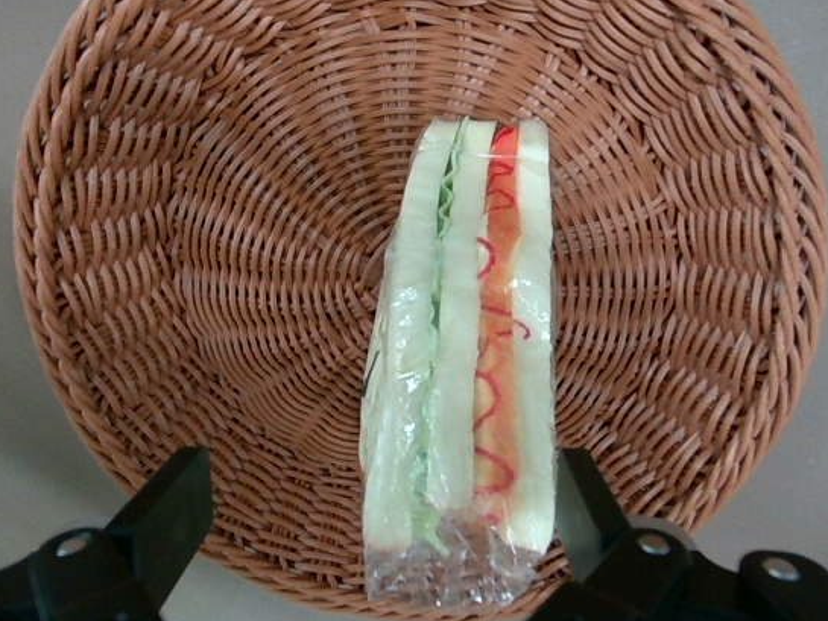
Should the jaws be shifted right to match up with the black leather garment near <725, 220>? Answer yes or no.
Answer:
There isn't a black leather garment in this view.
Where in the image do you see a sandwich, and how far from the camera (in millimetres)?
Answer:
<467, 337>, 164mm
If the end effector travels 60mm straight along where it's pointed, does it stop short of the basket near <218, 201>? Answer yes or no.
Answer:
yes
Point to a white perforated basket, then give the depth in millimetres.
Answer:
I can't answer that: there isn't a white perforated basket in the photo.
